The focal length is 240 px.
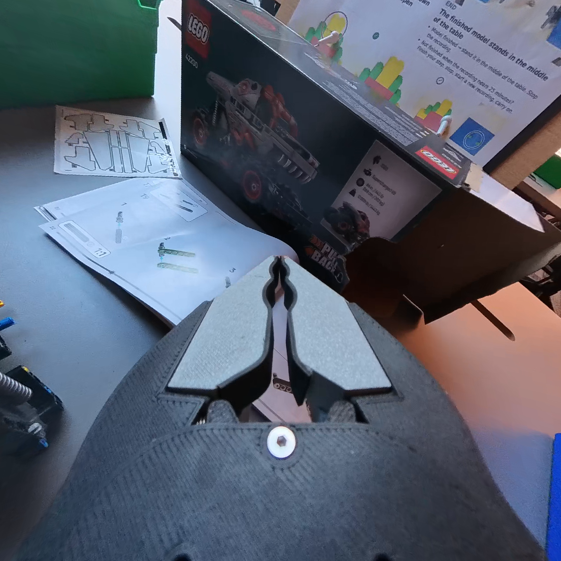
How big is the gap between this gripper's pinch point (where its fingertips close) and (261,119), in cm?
13.2

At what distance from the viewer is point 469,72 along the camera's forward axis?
23.2 cm

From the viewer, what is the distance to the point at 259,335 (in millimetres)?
80

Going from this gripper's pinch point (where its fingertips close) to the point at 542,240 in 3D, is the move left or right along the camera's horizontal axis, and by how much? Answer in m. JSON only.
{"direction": "right", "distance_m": 0.206}

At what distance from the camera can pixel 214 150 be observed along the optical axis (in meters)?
0.253

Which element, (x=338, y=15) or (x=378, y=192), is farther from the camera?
(x=338, y=15)

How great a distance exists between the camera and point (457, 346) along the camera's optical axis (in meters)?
0.277

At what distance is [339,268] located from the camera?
214 mm

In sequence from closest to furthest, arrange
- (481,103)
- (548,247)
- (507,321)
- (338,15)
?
(548,247) → (481,103) → (338,15) → (507,321)

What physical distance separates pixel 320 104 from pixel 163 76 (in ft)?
1.203

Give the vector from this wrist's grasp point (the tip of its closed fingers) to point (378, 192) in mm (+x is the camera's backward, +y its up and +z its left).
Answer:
(-18, 50, -72)

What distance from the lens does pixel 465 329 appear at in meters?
0.300

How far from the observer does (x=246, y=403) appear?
0.073m

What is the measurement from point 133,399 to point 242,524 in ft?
0.132

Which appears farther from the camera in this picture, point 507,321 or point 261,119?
point 507,321

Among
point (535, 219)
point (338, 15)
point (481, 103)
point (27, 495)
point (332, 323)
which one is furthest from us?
point (338, 15)

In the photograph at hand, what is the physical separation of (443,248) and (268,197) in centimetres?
17.6

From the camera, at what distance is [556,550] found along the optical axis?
0.178 m

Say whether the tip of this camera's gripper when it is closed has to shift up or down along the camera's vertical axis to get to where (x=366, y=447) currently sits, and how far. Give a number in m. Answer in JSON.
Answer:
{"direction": "down", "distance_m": 0.049}

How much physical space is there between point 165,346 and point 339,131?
0.576 ft

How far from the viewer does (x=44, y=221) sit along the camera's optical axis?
0.189 meters

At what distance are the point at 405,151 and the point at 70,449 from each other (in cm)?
26.0

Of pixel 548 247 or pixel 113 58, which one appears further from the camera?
pixel 113 58

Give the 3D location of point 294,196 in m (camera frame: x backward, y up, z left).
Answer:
(-0.219, 0.078, -0.013)

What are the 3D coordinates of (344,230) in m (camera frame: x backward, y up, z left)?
(-0.202, 0.043, -0.055)

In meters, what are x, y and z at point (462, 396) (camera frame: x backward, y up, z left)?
(-0.239, -0.118, -0.185)

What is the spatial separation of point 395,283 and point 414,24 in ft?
0.878
